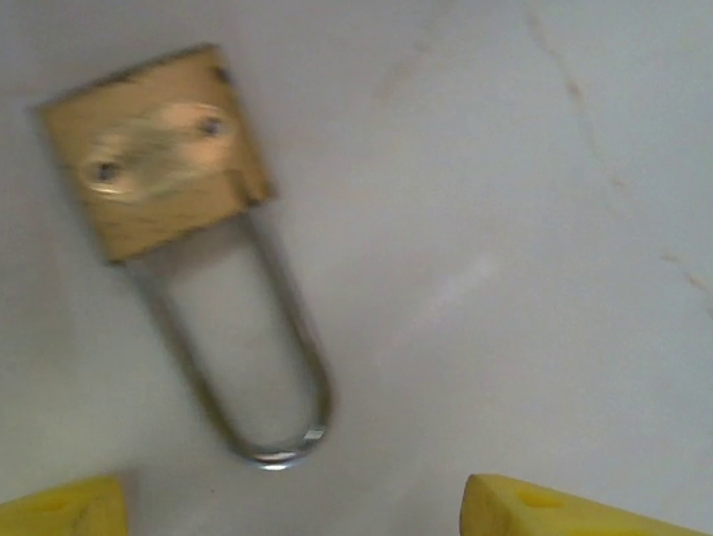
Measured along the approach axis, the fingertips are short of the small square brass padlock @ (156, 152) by 0.013 m.
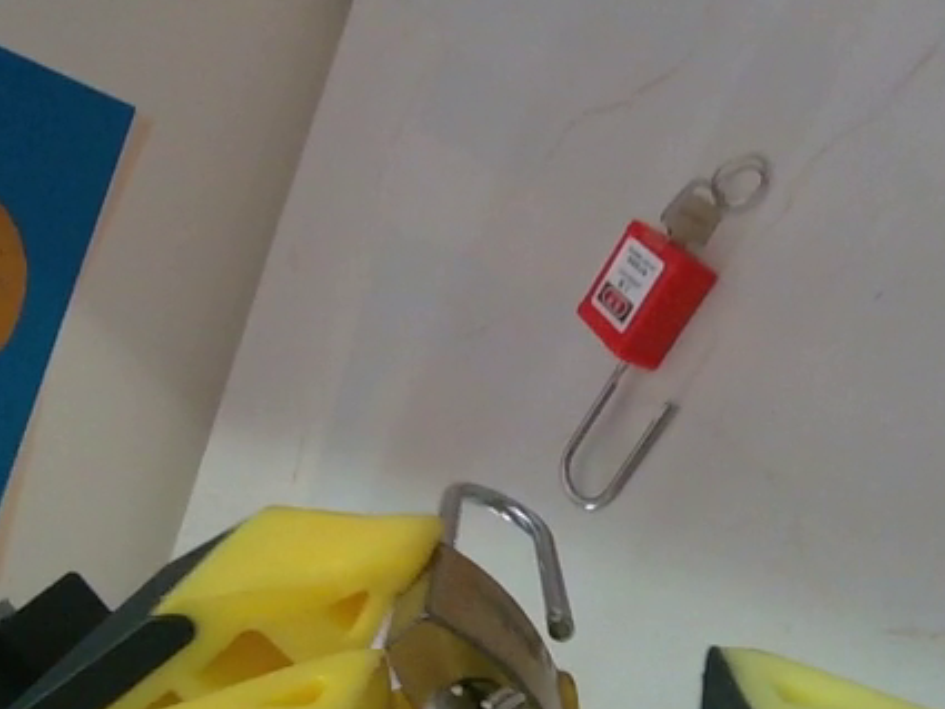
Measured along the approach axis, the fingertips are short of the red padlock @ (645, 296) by 0.234 m.
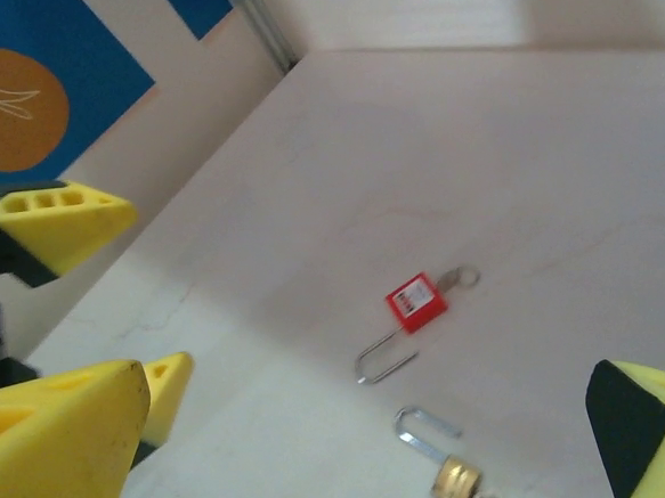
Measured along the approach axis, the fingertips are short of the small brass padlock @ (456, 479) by 0.134 m.
